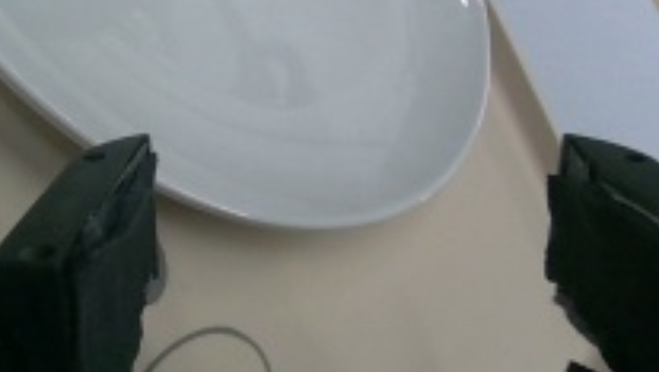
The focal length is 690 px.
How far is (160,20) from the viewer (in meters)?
0.17

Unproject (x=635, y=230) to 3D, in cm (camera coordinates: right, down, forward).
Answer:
(3.5, 0.5, 8.2)

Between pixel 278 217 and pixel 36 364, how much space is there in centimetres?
9.4

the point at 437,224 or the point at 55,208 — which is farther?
the point at 437,224

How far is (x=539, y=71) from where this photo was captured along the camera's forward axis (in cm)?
31.6

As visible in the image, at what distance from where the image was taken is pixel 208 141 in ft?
0.56

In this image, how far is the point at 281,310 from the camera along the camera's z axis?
171 mm

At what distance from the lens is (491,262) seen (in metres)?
0.24

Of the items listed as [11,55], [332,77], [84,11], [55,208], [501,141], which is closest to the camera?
[55,208]

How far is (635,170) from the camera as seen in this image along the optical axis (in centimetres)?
8.9

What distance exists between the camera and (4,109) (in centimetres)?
13.9

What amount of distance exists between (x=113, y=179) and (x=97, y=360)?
0.83 inches

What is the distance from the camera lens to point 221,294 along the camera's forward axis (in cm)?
16.1

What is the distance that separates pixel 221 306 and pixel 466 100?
0.11 m

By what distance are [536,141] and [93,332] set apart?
230 millimetres

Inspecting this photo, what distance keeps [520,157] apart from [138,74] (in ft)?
0.52

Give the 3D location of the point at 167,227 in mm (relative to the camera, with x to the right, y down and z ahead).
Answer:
(-37, 9, 157)

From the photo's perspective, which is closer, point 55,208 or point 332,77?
point 55,208

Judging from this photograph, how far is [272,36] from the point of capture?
0.649ft

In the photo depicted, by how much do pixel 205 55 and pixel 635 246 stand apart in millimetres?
126

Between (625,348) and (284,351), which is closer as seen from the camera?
(625,348)

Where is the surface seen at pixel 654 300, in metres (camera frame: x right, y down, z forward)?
(0.036, 0.013, 0.079)

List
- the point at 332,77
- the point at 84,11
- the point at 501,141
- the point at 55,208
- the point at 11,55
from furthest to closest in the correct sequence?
1. the point at 501,141
2. the point at 332,77
3. the point at 84,11
4. the point at 11,55
5. the point at 55,208
